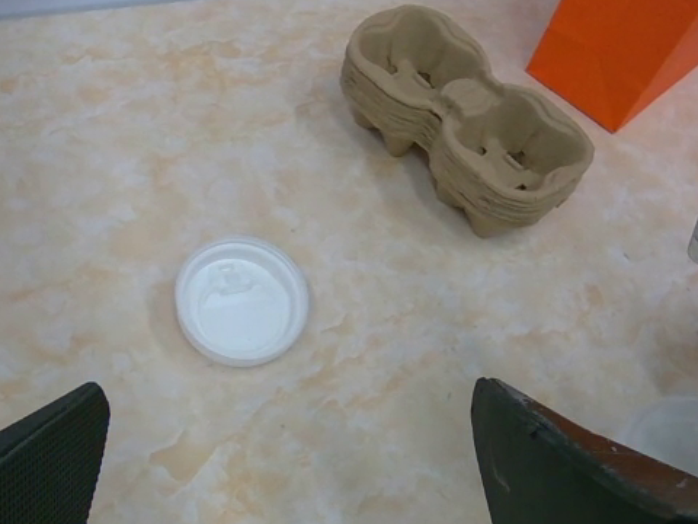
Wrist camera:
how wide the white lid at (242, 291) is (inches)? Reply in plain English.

For the white lid at (242, 291), the width is 3.6 inches.

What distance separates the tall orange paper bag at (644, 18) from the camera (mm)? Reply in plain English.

The distance between the lens and the tall orange paper bag at (644, 18) is 530 millimeters.

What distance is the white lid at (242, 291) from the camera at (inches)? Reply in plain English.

The distance from the camera to the white lid at (242, 291) is 17.8 inches.

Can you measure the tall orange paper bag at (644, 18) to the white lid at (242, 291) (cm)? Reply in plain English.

The actual distance between the tall orange paper bag at (644, 18) and the white lid at (242, 291) is close to 41.9 centimeters.

